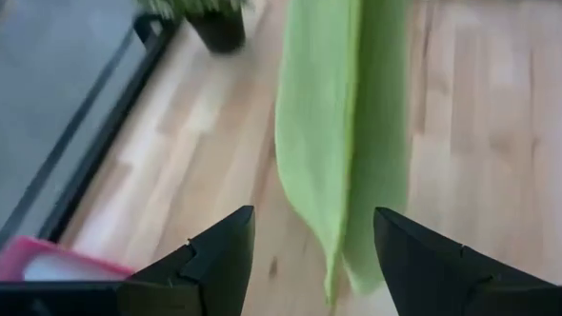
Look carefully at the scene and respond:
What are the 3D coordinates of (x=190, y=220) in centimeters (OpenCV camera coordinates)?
(-10.9, 7.5, 37.0)

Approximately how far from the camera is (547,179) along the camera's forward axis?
0.32 metres

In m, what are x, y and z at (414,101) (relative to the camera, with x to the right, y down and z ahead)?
(0.171, -0.072, 0.391)

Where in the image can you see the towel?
(331, 134)

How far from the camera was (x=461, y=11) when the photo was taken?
0.44 meters

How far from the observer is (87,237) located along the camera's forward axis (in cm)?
38.3

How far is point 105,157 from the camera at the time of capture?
17.16 inches

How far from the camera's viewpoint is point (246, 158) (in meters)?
0.40

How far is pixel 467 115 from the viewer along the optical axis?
1.214 feet

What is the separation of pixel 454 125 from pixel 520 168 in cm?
8.3

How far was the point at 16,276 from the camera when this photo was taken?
0.31m

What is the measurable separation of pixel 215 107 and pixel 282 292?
26.4 centimetres

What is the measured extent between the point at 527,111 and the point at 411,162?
153mm

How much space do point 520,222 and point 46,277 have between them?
484 mm

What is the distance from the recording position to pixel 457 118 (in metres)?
0.37

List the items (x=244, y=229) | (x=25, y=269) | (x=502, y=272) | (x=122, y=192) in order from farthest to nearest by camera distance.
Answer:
1. (x=122, y=192)
2. (x=25, y=269)
3. (x=244, y=229)
4. (x=502, y=272)

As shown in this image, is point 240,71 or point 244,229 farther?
point 240,71

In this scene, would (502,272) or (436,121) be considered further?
(436,121)
